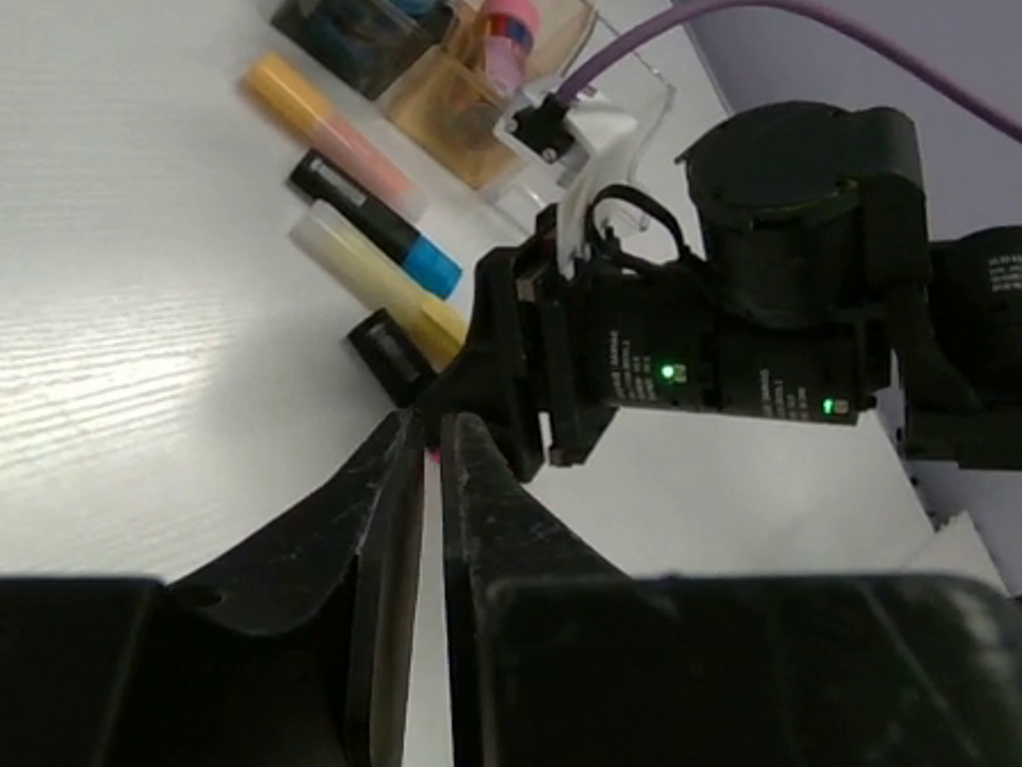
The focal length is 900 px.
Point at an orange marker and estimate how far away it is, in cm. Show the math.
Location: (272, 78)
Endpoints: (255, 63), (419, 215)
Apparent span = √((419 - 255)² + (215 - 63)²) = 224 px
Physical span ≈ 11.5 cm
Distance from the camera = focal length · physical span / apparent span = 900 · 11.5 / 224 = 46.2 cm
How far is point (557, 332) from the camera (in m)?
0.339
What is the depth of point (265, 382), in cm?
40.1
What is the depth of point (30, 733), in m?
0.031
